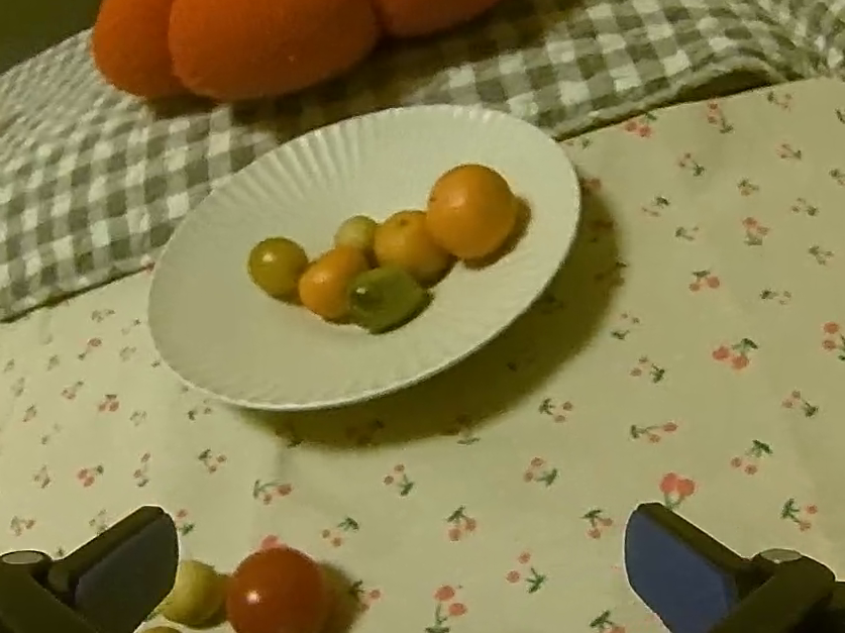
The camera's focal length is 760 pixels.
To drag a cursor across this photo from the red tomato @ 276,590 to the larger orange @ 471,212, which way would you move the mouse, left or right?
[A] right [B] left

[A]

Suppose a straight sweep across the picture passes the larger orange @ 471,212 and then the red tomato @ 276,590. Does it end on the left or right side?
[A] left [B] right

[A]

